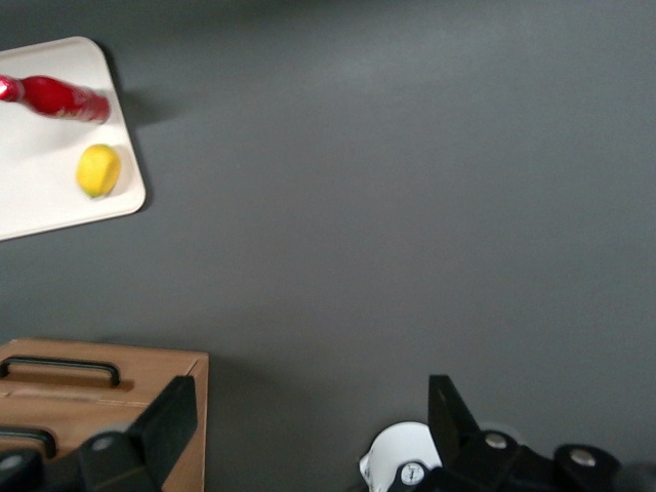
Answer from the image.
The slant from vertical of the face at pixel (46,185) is 89 degrees.
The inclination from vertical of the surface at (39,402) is 0 degrees.
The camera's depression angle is 77 degrees.
